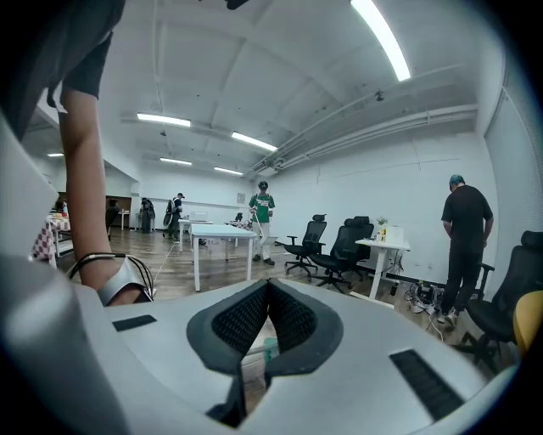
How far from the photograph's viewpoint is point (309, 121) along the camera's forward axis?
9.503ft

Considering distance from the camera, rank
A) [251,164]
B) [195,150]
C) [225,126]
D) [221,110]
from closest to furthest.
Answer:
[221,110] < [225,126] < [195,150] < [251,164]

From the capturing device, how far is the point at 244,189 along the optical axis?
20.358 ft

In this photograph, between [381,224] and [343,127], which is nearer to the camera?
[381,224]

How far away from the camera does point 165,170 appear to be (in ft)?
14.133

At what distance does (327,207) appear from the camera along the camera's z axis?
3088 mm

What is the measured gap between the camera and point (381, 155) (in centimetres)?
198.9

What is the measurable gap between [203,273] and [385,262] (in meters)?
3.061

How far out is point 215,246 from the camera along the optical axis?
347.7cm

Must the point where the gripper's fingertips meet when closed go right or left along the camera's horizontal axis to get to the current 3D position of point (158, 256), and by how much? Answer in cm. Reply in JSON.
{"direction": "left", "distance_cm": 226.1}

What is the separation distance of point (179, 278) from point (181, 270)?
0.879ft

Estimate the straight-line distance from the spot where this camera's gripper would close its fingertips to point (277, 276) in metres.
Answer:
2.101

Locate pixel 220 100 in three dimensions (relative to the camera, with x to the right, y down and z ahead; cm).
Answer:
(-115.4, -259.1, 221.3)

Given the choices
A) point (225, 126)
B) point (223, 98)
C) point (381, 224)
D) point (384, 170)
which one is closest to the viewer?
point (381, 224)

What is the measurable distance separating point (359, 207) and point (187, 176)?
6.156 m

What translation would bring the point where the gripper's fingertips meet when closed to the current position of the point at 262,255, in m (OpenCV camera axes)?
(-0.186, 0.854, 2.696)

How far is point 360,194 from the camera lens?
2.387m

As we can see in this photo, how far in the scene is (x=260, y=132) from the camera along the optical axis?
3.441 m

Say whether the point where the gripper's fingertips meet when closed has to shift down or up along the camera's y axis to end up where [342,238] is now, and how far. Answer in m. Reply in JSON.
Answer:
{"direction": "down", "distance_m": 0.318}

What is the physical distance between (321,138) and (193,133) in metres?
3.890

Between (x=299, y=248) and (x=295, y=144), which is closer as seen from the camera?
(x=299, y=248)

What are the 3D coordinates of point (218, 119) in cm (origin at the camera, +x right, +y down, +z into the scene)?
(-143.1, -260.1, 286.3)

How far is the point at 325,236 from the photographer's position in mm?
3057

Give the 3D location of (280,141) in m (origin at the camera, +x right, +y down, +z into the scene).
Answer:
(0.302, -2.402, 3.840)

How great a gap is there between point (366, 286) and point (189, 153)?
248.63 inches

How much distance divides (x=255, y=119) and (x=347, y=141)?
2349mm

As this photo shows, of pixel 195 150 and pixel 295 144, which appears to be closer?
pixel 295 144
